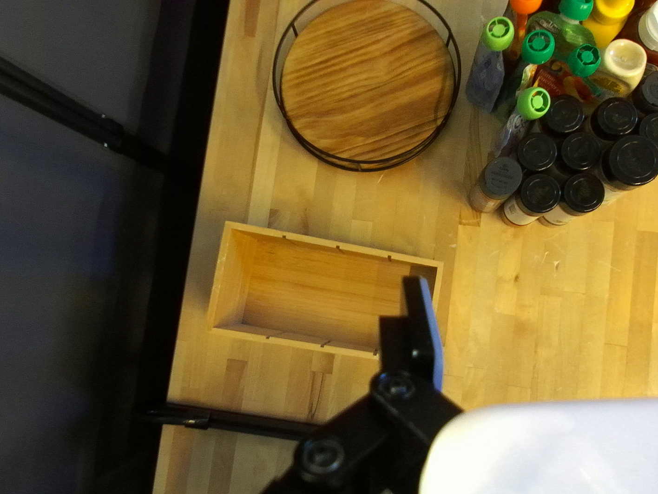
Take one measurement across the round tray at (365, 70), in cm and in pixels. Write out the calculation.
True span: about 24.7 cm
Edge pixels: (273, 85), (459, 85)
Span in the image = 459 - 273 = 186 px
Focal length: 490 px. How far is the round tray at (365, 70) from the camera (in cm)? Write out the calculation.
Depth = focal length * true span / span in the image = 490 * 24.7 / 186 = 65.1 cm
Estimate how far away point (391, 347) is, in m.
0.125
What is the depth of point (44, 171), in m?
0.600
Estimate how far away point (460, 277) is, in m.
0.634
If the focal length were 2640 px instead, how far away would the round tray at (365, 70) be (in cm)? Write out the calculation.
Depth = focal length * true span / span in the image = 2640 * 24.7 / 186 = 350.6 cm
